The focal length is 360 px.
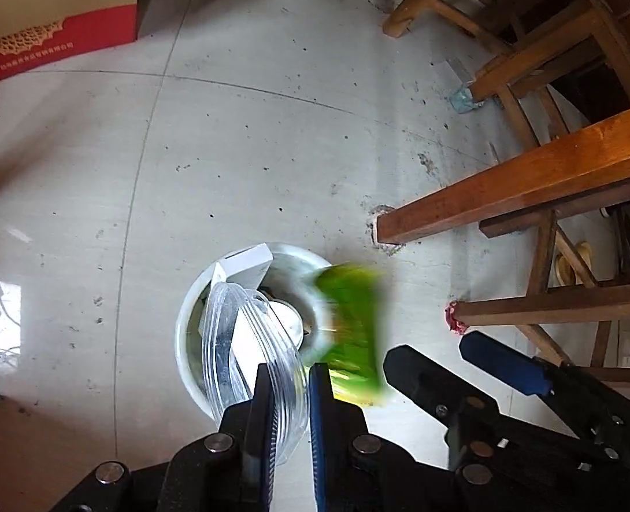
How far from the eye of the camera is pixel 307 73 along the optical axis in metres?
0.60

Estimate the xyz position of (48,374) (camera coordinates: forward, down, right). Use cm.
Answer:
(36.1, 15.2, -35.8)

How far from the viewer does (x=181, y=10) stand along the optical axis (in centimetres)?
52.6

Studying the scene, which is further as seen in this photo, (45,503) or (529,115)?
(529,115)

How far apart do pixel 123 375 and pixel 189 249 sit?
19.6 cm

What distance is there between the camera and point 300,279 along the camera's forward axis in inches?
15.52

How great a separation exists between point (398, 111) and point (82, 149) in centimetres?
57.3

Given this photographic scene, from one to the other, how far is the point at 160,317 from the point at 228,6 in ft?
1.95

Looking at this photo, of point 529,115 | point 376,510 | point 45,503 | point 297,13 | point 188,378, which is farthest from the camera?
point 529,115

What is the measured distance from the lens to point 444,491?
0.06m

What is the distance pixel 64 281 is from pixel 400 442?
58.8 centimetres

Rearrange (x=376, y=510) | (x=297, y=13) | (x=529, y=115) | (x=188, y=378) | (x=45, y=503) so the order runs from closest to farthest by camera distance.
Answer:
1. (x=376, y=510)
2. (x=188, y=378)
3. (x=45, y=503)
4. (x=297, y=13)
5. (x=529, y=115)

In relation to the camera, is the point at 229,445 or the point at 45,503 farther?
the point at 45,503

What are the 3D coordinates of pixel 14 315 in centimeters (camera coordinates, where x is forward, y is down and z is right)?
(35.4, 7.1, -41.1)

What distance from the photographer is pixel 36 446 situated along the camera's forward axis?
1.076 feet

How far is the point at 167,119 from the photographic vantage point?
485mm

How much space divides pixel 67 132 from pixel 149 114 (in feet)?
0.44

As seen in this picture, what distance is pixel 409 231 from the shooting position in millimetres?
510

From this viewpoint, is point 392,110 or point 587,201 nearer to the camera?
point 587,201

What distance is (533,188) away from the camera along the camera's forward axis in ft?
0.99

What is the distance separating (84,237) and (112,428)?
266mm

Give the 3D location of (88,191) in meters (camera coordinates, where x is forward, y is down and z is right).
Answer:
(0.424, -0.098, -0.317)

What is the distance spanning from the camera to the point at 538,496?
0.195 ft
